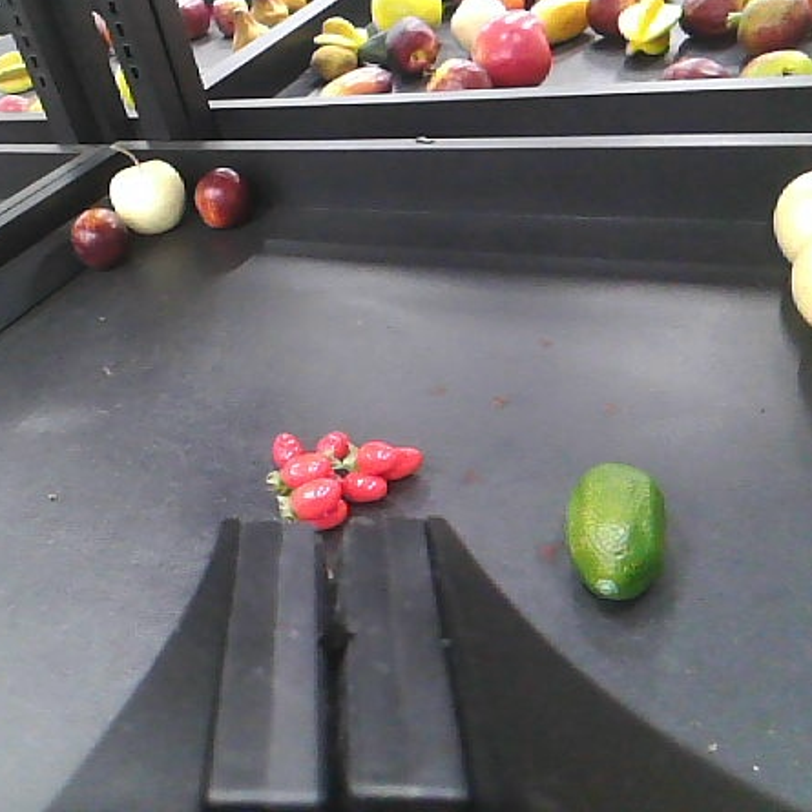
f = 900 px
the green fruit at pixel (x=614, y=530) real-world length (m) = 0.074
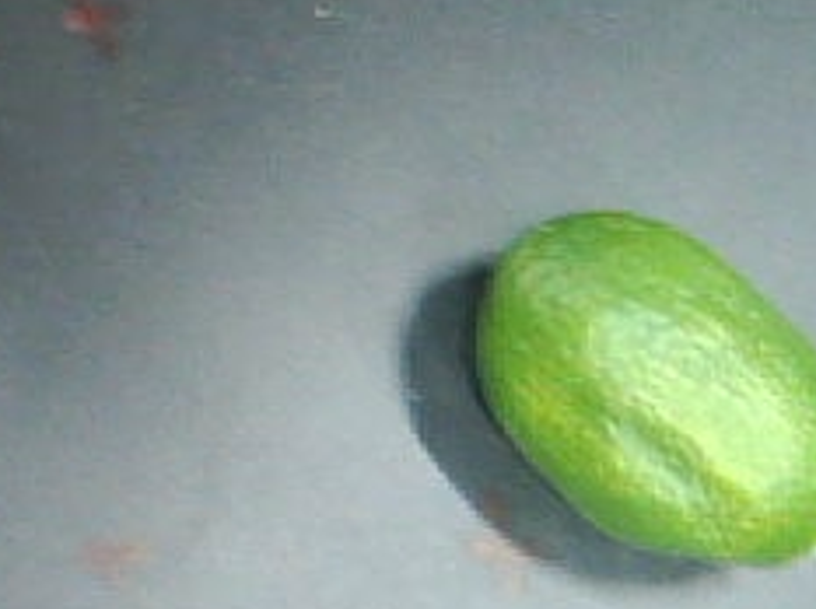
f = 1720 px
the green oval fruit at pixel (x=656, y=386) real-world length (m) = 0.081
